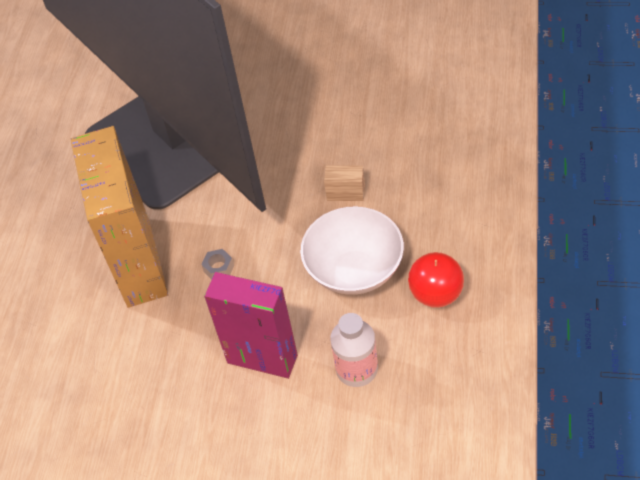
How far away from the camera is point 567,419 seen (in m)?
2.167

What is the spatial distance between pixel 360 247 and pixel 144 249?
307 mm

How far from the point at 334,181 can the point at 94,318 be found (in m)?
0.391

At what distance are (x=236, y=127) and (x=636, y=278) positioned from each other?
1.384m

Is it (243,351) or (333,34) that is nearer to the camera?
(243,351)

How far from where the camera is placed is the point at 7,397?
4.526ft

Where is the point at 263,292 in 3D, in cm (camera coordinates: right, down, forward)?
(-6.8, 6.3, 123.8)

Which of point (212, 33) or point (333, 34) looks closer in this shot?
point (212, 33)

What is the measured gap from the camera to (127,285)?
1.405 m

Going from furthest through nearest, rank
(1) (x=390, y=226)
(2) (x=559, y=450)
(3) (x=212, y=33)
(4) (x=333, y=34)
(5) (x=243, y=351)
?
(2) (x=559, y=450) > (4) (x=333, y=34) > (1) (x=390, y=226) > (5) (x=243, y=351) > (3) (x=212, y=33)

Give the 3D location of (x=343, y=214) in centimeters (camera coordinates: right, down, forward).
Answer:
(3.3, -3.6, 145.2)

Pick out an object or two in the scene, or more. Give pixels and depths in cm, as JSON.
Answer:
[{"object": "bowl", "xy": [352, 250], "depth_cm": 146.2}, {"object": "box", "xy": [252, 324], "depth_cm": 126.3}]

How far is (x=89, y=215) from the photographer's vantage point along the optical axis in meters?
1.284

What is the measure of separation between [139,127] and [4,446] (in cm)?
55.1

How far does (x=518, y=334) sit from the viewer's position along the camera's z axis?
1.362 metres

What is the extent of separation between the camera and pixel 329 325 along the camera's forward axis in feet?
4.585

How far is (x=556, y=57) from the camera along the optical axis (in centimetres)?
278.9

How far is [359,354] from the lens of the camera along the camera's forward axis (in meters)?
1.275
